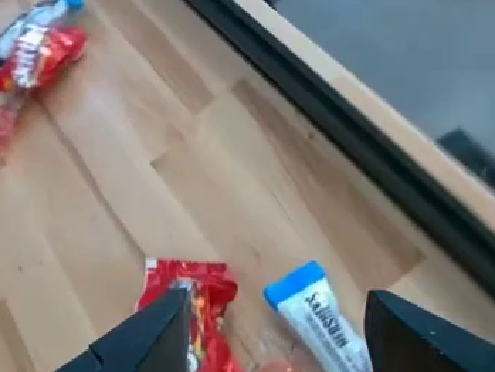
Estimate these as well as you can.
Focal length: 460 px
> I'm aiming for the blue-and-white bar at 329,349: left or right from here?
Right.
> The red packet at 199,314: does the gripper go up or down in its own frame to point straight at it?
Down.
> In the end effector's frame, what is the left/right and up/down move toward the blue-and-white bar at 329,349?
Right 3.1 centimetres; down 7.6 centimetres.
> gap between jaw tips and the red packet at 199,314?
14.1 centimetres.
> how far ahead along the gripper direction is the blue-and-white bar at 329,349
9.7 centimetres.
